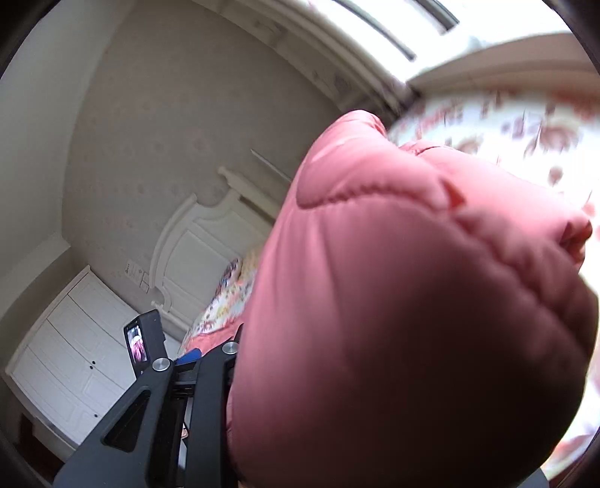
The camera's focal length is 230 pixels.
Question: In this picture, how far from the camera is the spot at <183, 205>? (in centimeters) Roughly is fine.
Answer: The depth is 128cm.

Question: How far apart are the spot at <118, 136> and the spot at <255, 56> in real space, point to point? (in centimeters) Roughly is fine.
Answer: They're about 107cm apart.

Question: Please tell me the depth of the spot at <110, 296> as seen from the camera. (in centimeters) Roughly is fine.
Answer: Its depth is about 179cm.

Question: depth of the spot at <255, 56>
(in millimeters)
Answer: Depth: 861mm.

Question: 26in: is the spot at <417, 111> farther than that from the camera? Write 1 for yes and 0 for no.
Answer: 0

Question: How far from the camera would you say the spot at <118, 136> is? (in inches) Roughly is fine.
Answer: Somewhere near 42in.

